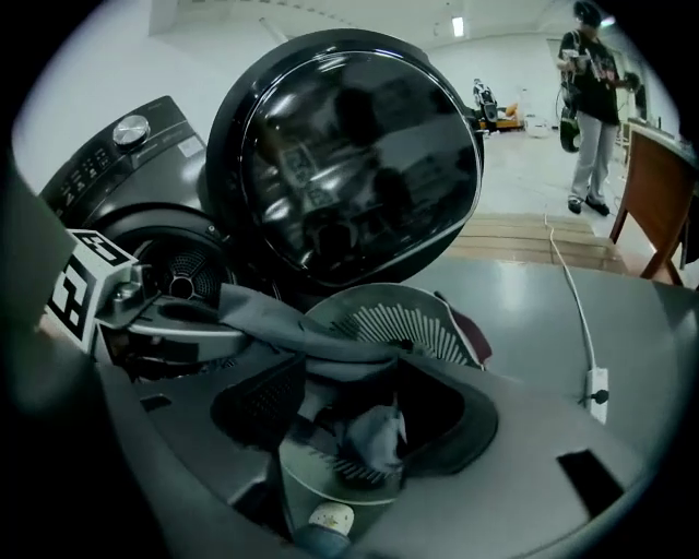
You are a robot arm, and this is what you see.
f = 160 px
I'd like to know the distance between the surface at column 404, row 270 and the basket located at column 421, row 323. Report lengths in m. A rough figure will do. Leave out the unit. -> 0.11
what's the real distance the surface at column 423, row 276 to the surface at column 411, row 223
Report lengths in m. A rough figure will do. Leave out the unit. -> 0.42
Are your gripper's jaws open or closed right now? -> Open
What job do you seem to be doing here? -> Moving laundry at a washer or dryer
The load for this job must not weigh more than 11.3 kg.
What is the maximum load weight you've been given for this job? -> 11.3 kg
Do you think the surface at column 430, row 271 or the basket located at column 421, row 323 is closer to the camera? -> basket located at column 421, row 323
Which has the larger distance to the camera, the surface at column 404, row 270 or the surface at column 423, row 276? -> surface at column 423, row 276
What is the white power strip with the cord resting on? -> The white power strip is resting on the grey floor or mat surface.
